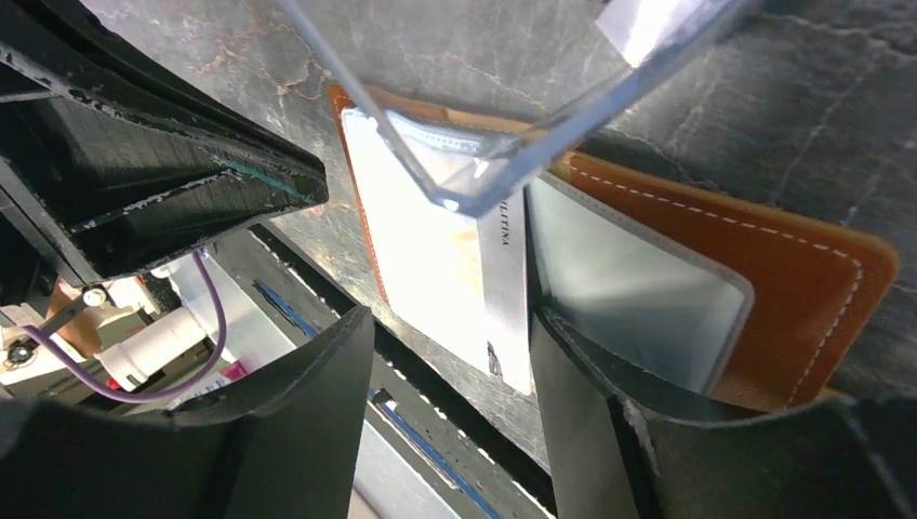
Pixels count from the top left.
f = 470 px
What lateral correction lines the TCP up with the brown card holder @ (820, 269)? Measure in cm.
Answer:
6.8 cm right
